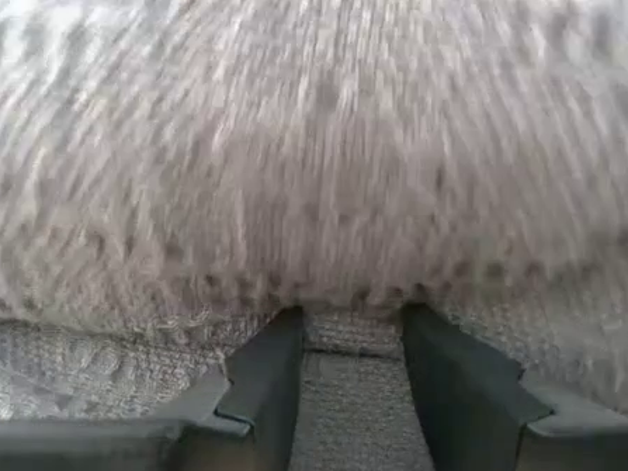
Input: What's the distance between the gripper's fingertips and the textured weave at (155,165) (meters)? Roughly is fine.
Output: 0.06
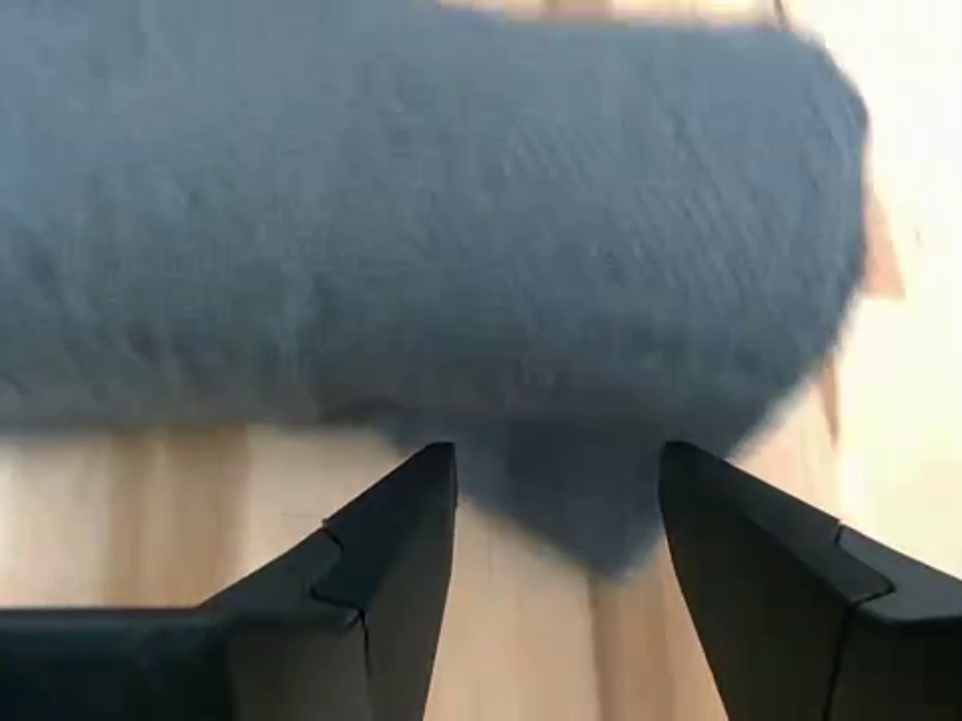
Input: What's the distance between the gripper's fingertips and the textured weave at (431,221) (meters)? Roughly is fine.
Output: 0.05
